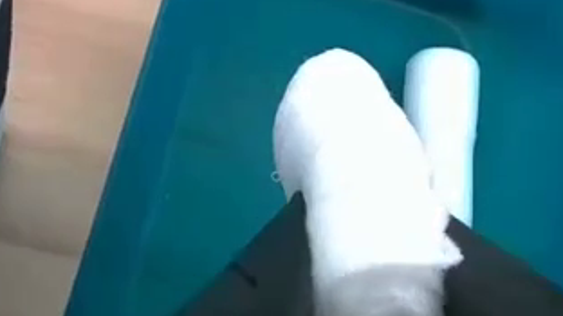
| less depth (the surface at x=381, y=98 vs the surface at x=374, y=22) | The surface at x=381, y=98 |
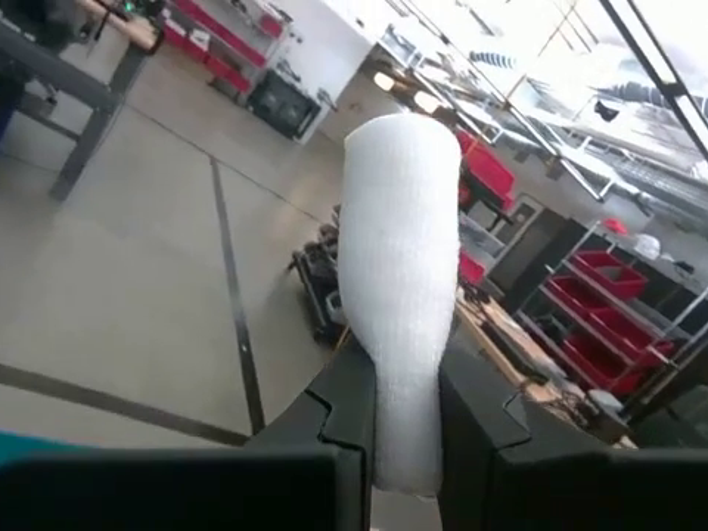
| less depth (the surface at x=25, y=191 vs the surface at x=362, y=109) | The surface at x=25, y=191 |
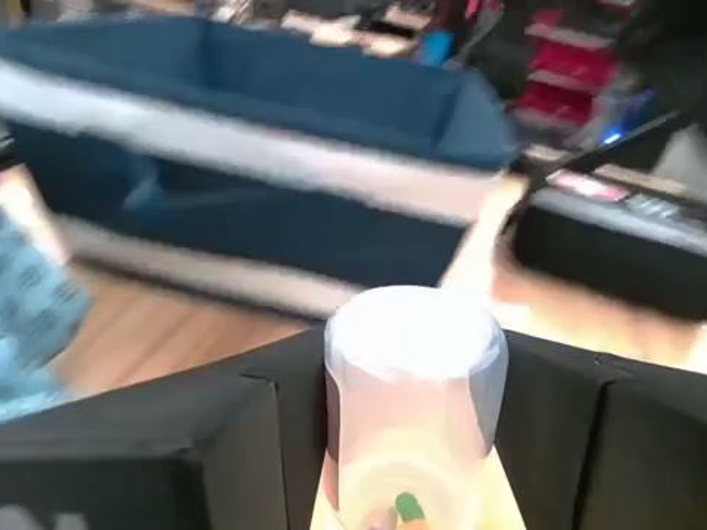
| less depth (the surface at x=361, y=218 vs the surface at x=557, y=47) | The surface at x=361, y=218 |
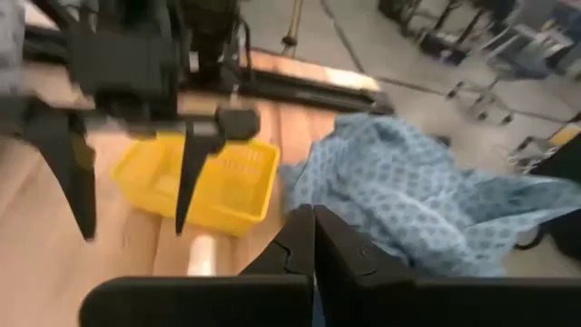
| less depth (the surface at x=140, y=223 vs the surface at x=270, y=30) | The surface at x=140, y=223 |
